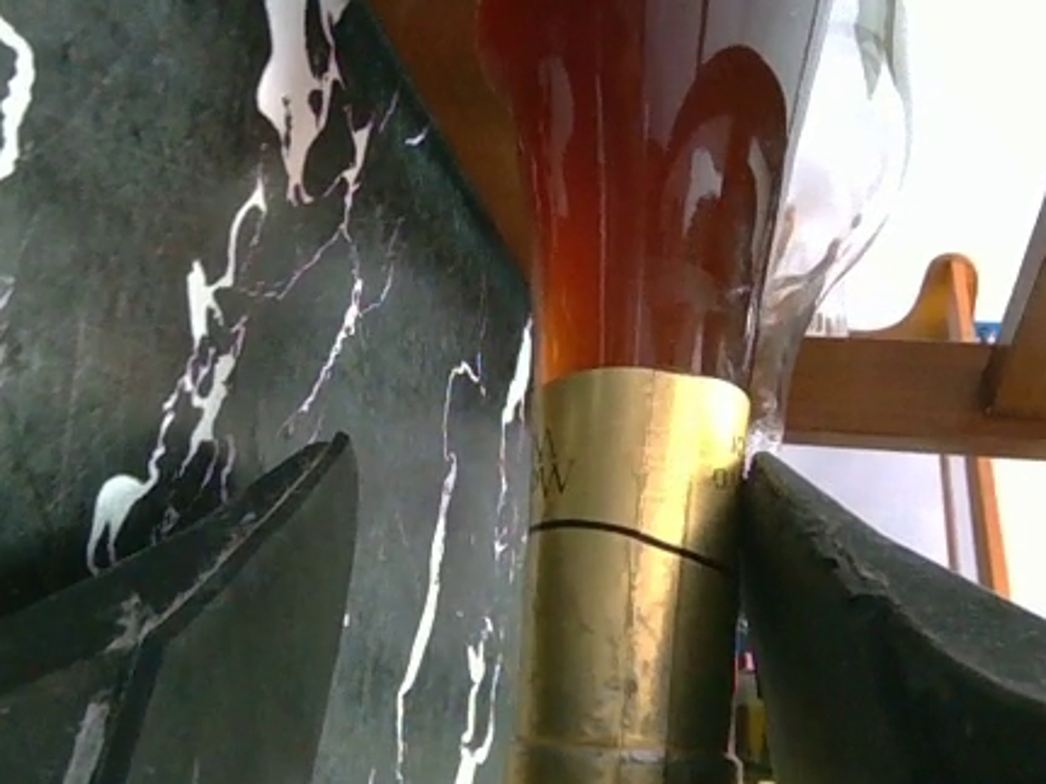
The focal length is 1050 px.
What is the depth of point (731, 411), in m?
0.134
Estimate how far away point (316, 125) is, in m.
0.161
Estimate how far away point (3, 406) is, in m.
0.103
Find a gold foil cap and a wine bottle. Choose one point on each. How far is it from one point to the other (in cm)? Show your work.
Gold foil cap: at (627, 773), depth ≈ 11.7 cm
Wine bottle: at (654, 3), depth ≈ 13.8 cm
Offset in the image plane ≈ 9.3 cm
Depth offset = 13.8 - 11.7 = 2.1 cm
Straight-line distance = √(offset in the image plane² + depth offset²) = √(9.3² + 2.1²) = 9.5 cm
